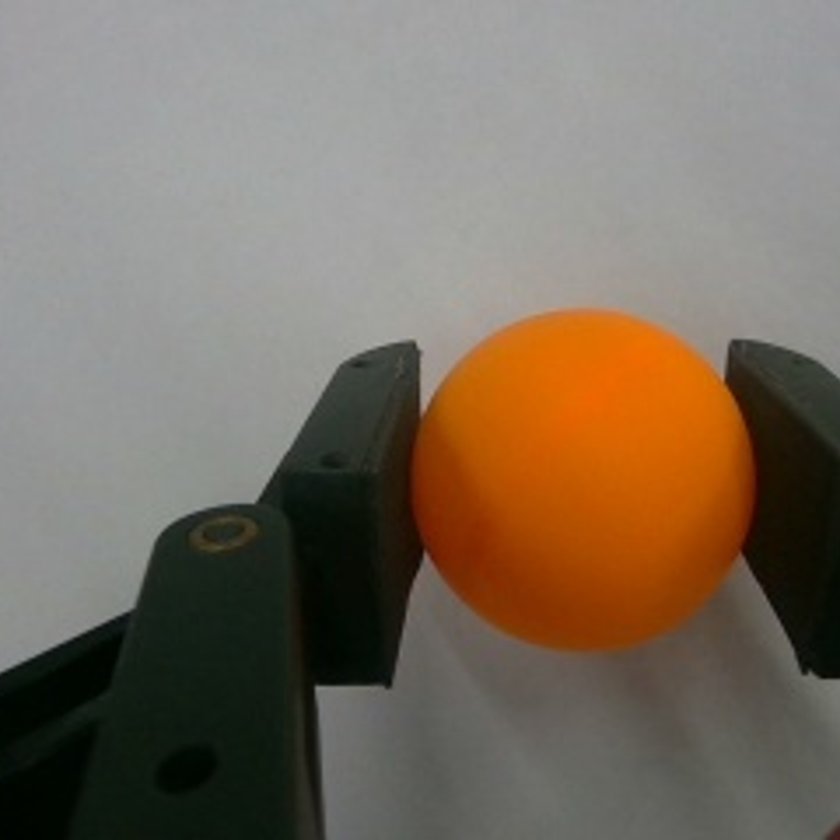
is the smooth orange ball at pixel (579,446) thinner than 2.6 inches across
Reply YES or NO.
YES
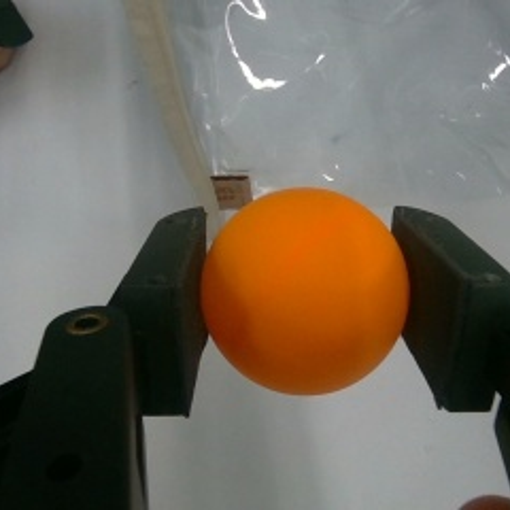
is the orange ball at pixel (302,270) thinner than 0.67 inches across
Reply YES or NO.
NO
